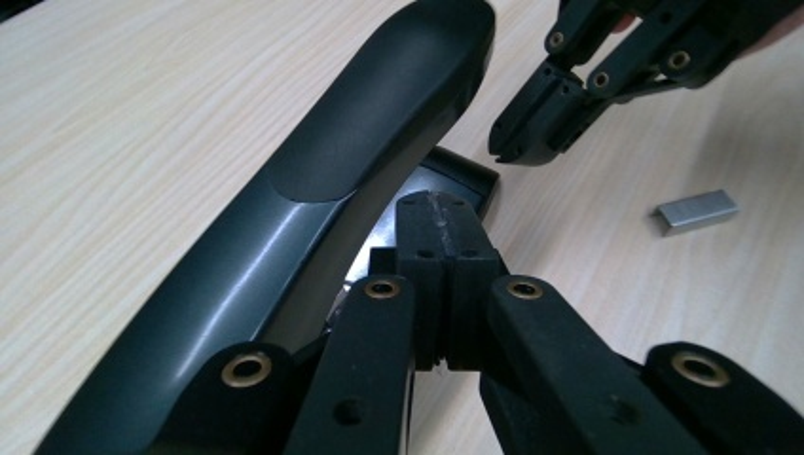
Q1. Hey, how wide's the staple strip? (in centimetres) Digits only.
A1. 1.6

